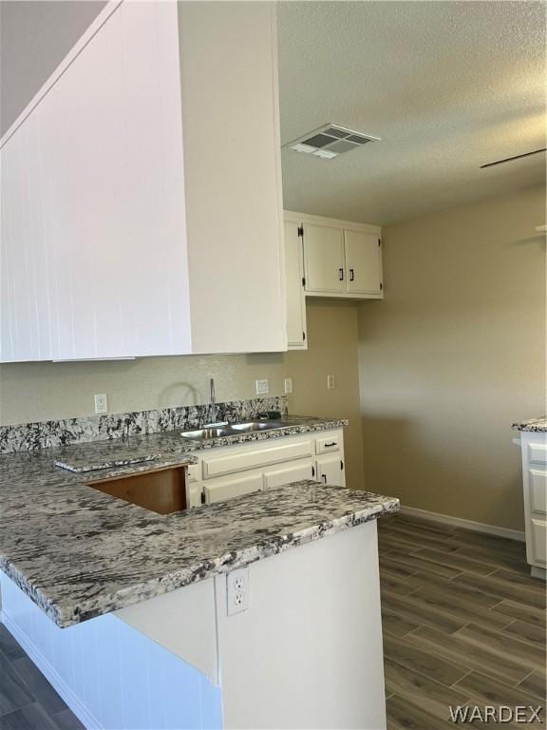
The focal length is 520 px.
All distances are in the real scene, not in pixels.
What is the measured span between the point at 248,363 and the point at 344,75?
7.53 feet

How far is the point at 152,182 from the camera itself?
128 centimetres

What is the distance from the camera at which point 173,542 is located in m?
1.15

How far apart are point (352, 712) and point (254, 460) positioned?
1.80 m

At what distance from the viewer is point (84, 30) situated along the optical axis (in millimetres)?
1538

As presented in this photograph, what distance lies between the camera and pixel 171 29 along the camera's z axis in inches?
46.2

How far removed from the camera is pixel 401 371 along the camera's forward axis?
4.59m

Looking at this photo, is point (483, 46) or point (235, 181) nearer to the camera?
point (235, 181)

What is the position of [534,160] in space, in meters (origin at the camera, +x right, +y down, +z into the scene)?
(1.56, -1.22, 3.12)

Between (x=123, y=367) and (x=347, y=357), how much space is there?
222cm

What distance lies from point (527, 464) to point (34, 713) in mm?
2810

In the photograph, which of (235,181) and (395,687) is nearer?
(235,181)

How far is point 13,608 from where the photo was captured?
8.73ft

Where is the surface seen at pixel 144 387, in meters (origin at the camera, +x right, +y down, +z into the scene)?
(-0.84, 0.15, 3.41)

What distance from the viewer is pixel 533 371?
3.71 m

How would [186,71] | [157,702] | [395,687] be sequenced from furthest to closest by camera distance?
[395,687]
[157,702]
[186,71]

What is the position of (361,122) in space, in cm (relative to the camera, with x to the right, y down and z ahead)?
(41, -114, 247)

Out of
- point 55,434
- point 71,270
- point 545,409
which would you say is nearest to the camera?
point 71,270

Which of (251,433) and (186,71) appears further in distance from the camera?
(251,433)

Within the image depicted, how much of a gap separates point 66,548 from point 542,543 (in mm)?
2874

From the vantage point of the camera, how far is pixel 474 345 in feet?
13.3

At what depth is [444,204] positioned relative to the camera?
404cm

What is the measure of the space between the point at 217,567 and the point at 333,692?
0.58 m
